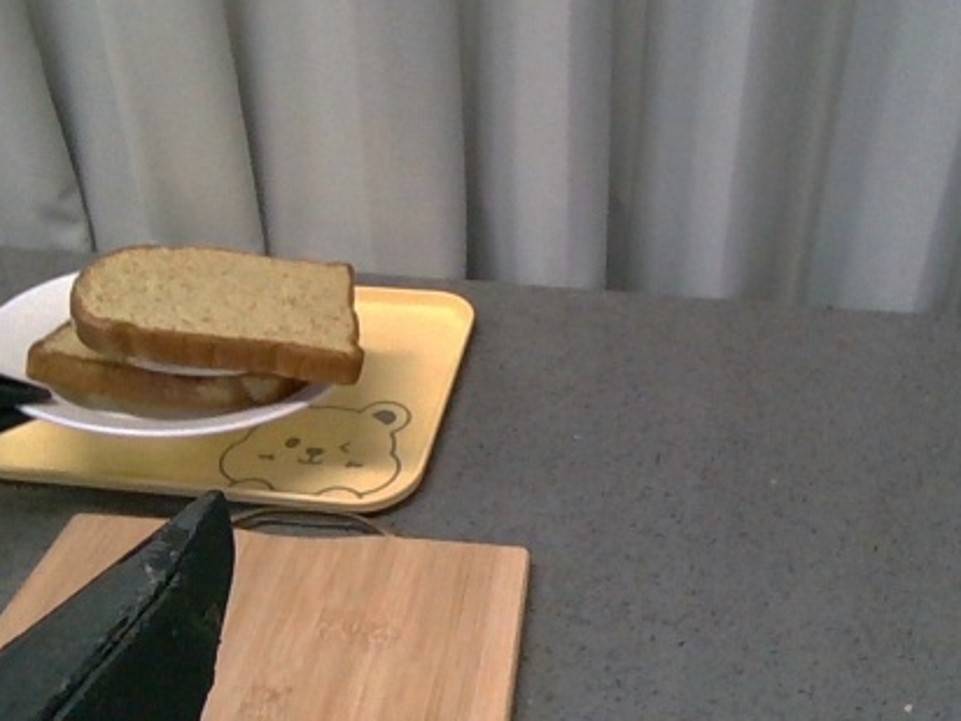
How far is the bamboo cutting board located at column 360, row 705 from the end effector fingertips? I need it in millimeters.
319
